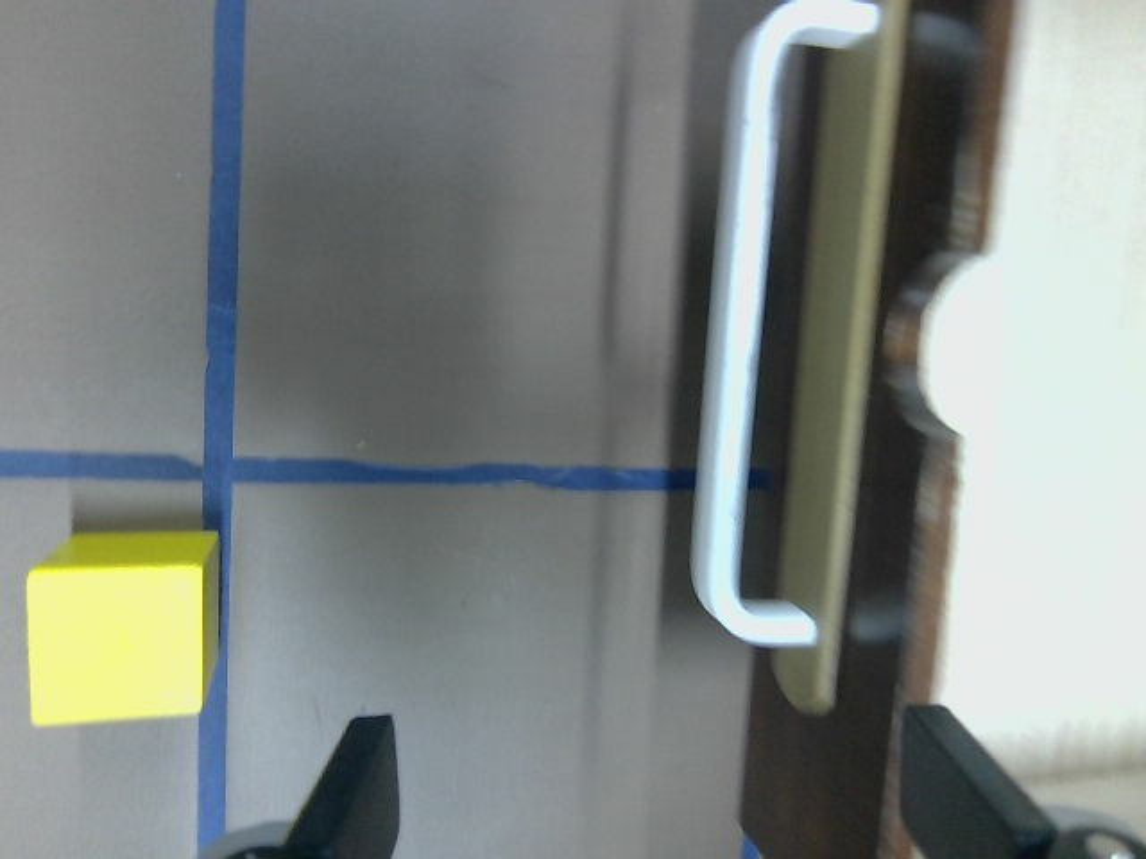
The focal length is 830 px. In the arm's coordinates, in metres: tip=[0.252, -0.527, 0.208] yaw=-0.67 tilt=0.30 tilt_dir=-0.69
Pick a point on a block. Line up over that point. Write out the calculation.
Block: at (120, 603)
Where the gripper would land: (464, 514)
Error right in the image: about -0.125 m
Error up in the image: about -0.013 m
Image right, in the arm's axes = (cos(yaw), sin(yaw)) = (cos(-0.67), sin(-0.67)) = (0.784, -0.621)
Image up, in the arm's axes = (-sin(yaw), cos(yaw)) = (0.621, 0.784)
Move = error right * image right + error up * image up = -0.125 * (0.784, -0.621) + (-0.013) * (0.621, 0.784) = (-0.106, 0.067) m
Goal = tip + move = (0.252, -0.527) + (-0.106, 0.067) = (0.146, -0.460) m
Distance to move = sqrt((-0.106)^2 + 0.067^2) = 0.125 m
Already lined up (within 0.02 m)? 0.125 >= 0.02, so no
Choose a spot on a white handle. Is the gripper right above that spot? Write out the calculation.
White handle: at (781, 630)
Where the gripper would land: (464, 514)
Error right in the image: about 0.100 m
Error up in the image: about -0.032 m
Image right, in the arm's axes = (cos(yaw), sin(yaw)) = (cos(-0.67), sin(-0.67)) = (0.784, -0.621)
Image up, in the arm's axes = (-sin(yaw), cos(yaw)) = (0.621, 0.784)
Move = error right * image right + error up * image up = 0.100 * (0.784, -0.621) + (-0.032) * (0.621, 0.784) = (0.059, -0.087) m
Goal = tip + move = (0.252, -0.527) + (0.059, -0.087) = (0.311, -0.614) m
Distance to move = sqrt(0.059^2 + (-0.087)^2) = 0.105 m
Lined up (within 0.02 m)? 0.105 >= 0.02, so no
